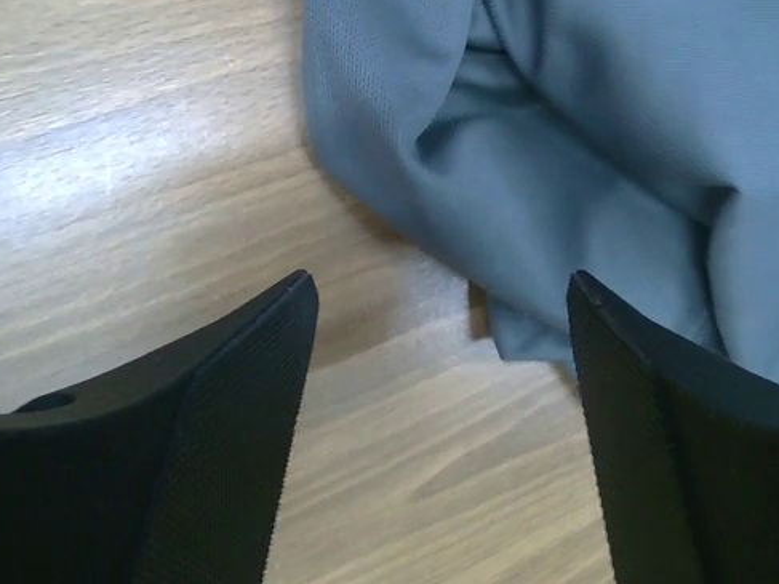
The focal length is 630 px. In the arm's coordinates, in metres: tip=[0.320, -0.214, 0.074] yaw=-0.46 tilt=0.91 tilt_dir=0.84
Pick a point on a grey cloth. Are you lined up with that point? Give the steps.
Grey cloth: at (655, 55)
Spot straight below the gripper: (389, 263)
Offset right in the image ≈ 0.066 m
Offset up in the image ≈ 0.061 m
Image right, in the arm's axes = (cos(yaw), sin(yaw)) = (cos(-0.46), sin(-0.46)) = (0.896, -0.444)
Image up, in the arm's axes = (-sin(yaw), cos(yaw)) = (0.444, 0.896)
Move = offset right * image right + offset up * image up = 0.066 * (0.896, -0.444) + 0.061 * (0.444, 0.896) = (0.086, 0.025) m
Goal = tip + move = (0.320, -0.214) + (0.086, 0.025) = (0.406, -0.189) m
Length of the move = sqrt(0.086^2 + 0.025^2) = 0.090 m
Lined up (within 0.02 m)? 0.090 >= 0.02, so no
